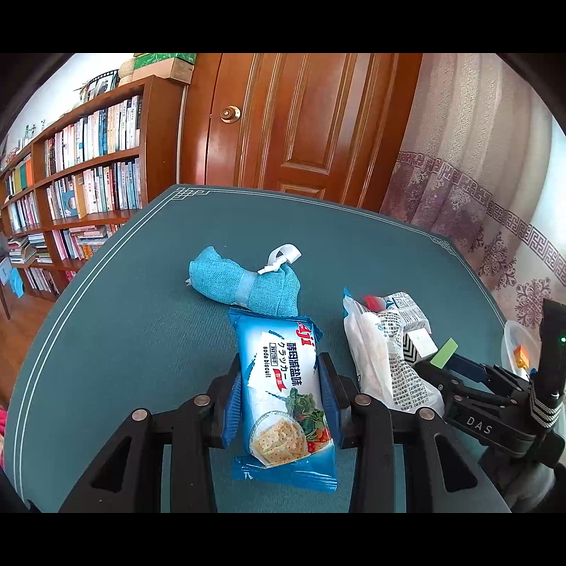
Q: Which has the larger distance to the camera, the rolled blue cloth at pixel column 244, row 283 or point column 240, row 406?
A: The more distant is the rolled blue cloth at pixel column 244, row 283.
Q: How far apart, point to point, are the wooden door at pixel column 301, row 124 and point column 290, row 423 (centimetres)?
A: Somewhere around 85 centimeters.
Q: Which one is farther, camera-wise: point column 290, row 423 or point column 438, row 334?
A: That would be point column 438, row 334.
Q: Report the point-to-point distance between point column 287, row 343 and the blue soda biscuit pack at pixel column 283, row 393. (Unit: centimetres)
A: The distance is about 3 centimeters.
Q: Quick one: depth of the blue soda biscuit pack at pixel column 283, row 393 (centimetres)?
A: It's about 10 centimeters away.
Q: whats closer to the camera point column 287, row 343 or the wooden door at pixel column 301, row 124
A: Looks like point column 287, row 343.
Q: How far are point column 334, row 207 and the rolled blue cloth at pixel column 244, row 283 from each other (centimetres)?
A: ~35 centimeters
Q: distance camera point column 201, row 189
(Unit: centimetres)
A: Maybe 42 centimeters.
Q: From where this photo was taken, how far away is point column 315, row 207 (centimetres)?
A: Maybe 42 centimeters.
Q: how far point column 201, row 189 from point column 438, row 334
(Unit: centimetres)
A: Somewhere around 52 centimeters.
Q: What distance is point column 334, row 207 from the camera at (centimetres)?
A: It's roughly 44 centimeters from the lens.
